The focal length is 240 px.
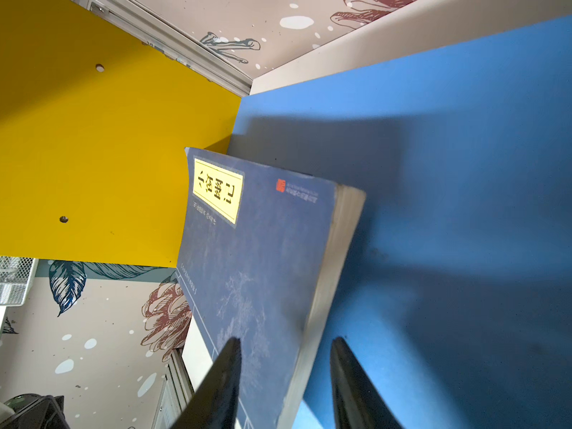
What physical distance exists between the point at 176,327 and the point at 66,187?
59.1cm

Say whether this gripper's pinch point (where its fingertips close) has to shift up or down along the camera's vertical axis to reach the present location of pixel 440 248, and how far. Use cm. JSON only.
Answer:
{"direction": "up", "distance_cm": 3.6}

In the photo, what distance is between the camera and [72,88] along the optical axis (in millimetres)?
197

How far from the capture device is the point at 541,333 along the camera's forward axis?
0.237 feet

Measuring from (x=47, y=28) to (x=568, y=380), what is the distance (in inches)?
13.13

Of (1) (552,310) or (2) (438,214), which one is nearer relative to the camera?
(1) (552,310)

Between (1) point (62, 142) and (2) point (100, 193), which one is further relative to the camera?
(2) point (100, 193)

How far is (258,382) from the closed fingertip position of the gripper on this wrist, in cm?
3.7

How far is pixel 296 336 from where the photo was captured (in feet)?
0.334

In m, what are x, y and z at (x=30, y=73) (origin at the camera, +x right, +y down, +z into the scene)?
(-0.195, -0.101, 0.182)

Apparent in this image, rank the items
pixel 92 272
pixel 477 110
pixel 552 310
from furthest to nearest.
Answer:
pixel 92 272 → pixel 477 110 → pixel 552 310

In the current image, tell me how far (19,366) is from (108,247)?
54.3 cm

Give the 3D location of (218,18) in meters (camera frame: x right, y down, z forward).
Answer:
(-0.130, -0.353, 0.457)

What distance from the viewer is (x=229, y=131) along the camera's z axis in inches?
10.96

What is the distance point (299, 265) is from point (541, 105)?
0.325ft

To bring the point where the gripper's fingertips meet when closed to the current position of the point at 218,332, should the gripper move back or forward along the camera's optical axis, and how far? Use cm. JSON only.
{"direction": "forward", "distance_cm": 6.4}

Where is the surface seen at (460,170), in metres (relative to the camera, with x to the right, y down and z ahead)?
(0.069, -0.016, 0.095)

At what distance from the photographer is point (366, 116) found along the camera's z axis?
0.135m

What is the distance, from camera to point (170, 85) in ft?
0.768

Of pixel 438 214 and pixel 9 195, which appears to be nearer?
pixel 438 214

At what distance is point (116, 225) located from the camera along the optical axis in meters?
0.237

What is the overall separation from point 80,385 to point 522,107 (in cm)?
86.9

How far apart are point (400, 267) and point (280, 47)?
19.81 inches

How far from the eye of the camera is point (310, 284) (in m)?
0.098

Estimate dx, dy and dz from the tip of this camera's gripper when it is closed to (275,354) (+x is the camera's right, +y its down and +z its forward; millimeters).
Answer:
(-3, 11, 16)

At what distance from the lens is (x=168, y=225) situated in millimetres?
265

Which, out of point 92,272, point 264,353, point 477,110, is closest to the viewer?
point 477,110
